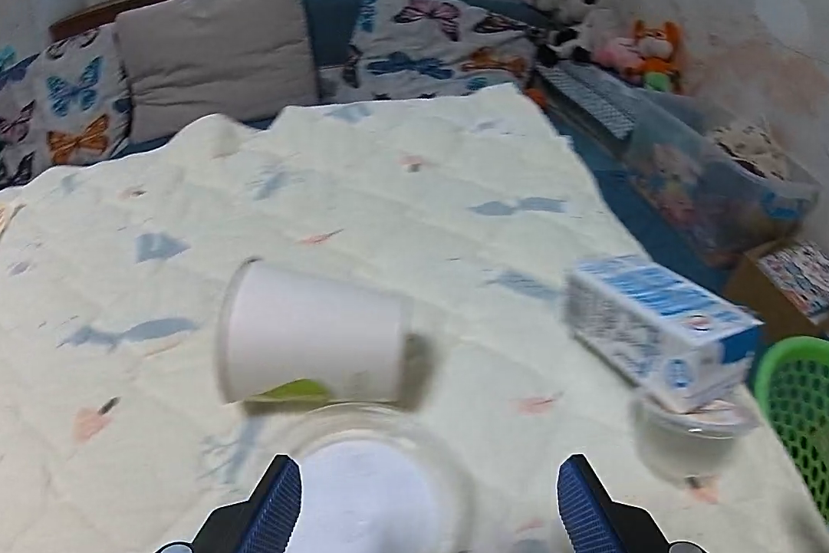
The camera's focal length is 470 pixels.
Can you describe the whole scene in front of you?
A pale quilted cover with blue and orange patterns is spread out, with a tipped-over white cup, a round clear-rimmed item, a small tub and a blue-and-white carton on it. Behind it are cushions, some with butterfly prints. Stuffed toys, a clear plastic bin and a green basket are off to the right.
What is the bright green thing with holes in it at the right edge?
It is a green plastic basket.
The white paper cup at x=313, y=343, length end to end (centimetres)? A rough figure will do. Number only.
9
How wide must the gripper open to fit around the white paper cup at x=313, y=343 (centimetres)? A rough figure will do. Number only.
6
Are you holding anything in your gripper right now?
No, my gripper is open and isn't holding anything.
Give an estimate of the distance between the blue-and-white carton at x=662, y=327 and the white paper cup at x=313, y=343. Answer in centimetres. A rough figure will do. Number only.
16
